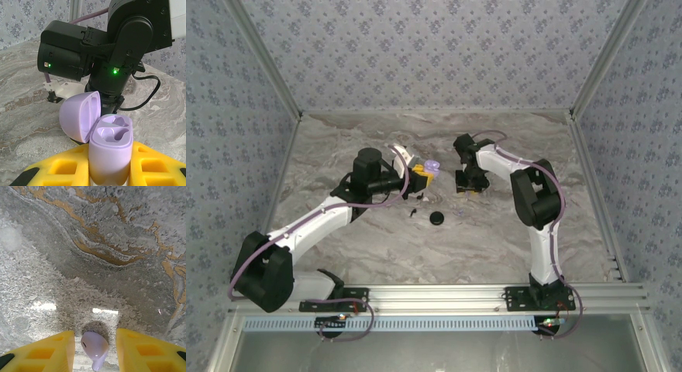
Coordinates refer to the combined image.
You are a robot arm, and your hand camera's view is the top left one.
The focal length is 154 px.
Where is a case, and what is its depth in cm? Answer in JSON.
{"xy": [110, 145], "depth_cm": 6.2}
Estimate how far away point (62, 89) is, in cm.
24.6
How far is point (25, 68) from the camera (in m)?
0.46
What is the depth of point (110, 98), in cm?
21.3
